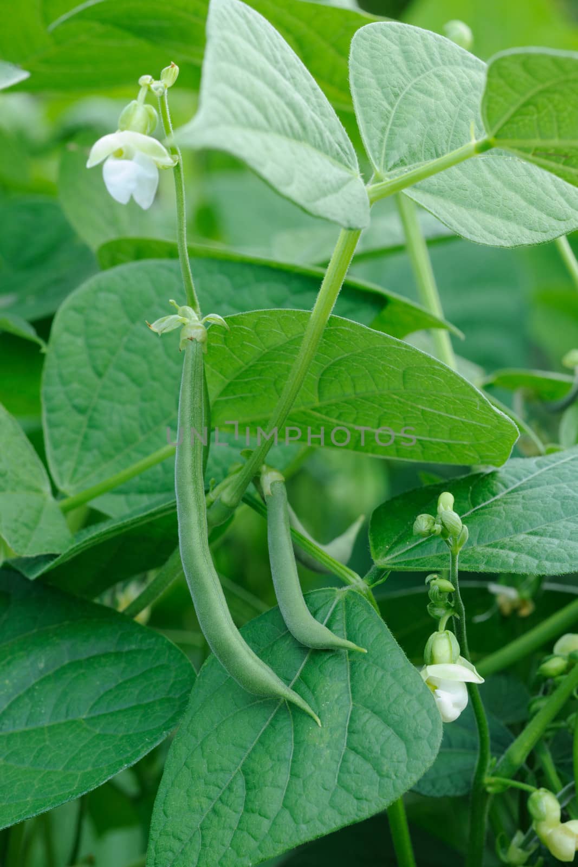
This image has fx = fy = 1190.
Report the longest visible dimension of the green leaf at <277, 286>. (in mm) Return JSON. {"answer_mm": 117}
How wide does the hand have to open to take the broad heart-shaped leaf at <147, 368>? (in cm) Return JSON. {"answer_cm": 7.4}
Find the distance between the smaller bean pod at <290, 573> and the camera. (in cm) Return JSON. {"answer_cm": 29.8}
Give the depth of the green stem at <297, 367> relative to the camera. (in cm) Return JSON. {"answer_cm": 30.1}
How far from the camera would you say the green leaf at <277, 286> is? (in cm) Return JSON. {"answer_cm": 37.9}
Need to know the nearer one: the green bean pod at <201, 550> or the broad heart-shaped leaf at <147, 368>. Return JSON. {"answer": "green bean pod"}
